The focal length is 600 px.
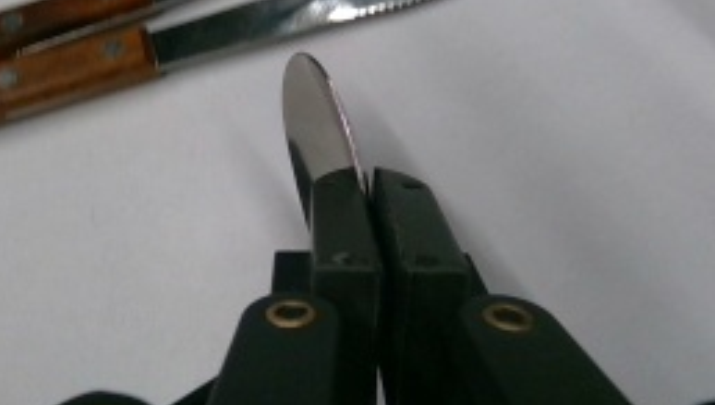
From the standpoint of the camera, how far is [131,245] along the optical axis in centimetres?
13.4

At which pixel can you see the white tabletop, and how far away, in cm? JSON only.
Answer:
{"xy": [691, 173], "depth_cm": 13.7}

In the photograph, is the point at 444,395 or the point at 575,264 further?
the point at 575,264

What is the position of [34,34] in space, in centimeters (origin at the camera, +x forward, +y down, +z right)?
(14.7, -4.3, -8.4)

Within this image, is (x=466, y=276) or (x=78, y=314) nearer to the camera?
(x=466, y=276)

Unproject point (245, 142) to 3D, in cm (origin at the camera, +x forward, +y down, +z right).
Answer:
(14.3, -1.4, -2.7)

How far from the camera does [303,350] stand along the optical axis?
63 mm

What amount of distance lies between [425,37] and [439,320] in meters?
0.095

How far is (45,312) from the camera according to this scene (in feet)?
0.422

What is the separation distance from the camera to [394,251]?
0.267 feet

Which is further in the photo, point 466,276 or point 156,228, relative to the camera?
point 156,228

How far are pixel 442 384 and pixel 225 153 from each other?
0.084m

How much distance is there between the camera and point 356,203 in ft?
0.302

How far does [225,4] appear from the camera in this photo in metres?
0.159

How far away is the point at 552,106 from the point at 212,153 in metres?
0.081

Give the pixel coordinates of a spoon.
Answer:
(320, 126)

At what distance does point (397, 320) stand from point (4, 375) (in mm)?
95

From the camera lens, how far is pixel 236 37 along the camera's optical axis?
149 millimetres

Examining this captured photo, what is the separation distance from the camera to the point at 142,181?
5.53 inches
